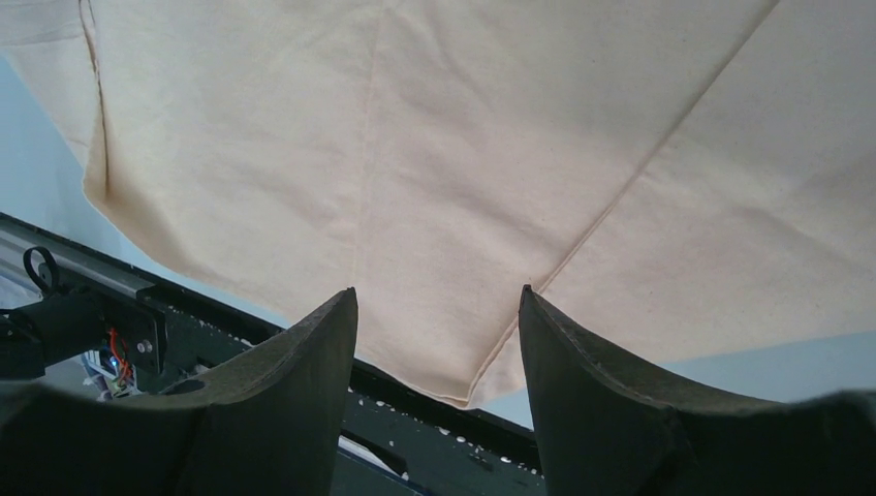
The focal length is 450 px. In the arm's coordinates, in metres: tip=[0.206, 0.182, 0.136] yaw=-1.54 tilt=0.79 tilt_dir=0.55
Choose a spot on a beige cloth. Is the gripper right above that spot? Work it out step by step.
Beige cloth: pixel (430, 152)
Where the gripper would land: (532, 234)
Offset right in the image ≈ -0.065 m
Offset up in the image ≈ 0.045 m
Image right, in the arm's axes = (cos(yaw), sin(yaw)) = (cos(-1.54), sin(-1.54)) = (0.031, -1.000)
Image up, in the arm's axes = (-sin(yaw), cos(yaw)) = (1.000, 0.031)
Move = offset right · image right + offset up · image up = -0.065 · (0.031, -1.000) + 0.045 · (1.000, 0.031) = (0.043, 0.066) m
Target = tip + move = (0.206, 0.182) + (0.043, 0.066) = (0.249, 0.248) m
Distance to move = √(0.043² + 0.066²) = 0.079 m
Lined up (within 0.02 m)? 0.079 ≥ 0.02, so no
